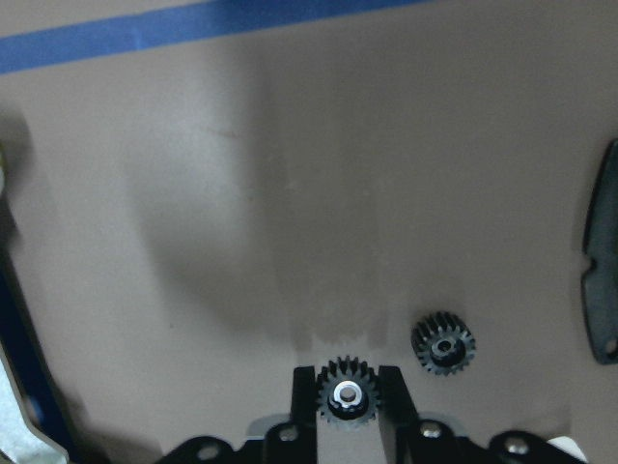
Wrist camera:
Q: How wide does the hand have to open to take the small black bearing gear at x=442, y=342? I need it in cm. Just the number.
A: 2.1
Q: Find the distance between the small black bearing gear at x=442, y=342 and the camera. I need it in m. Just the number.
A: 0.170
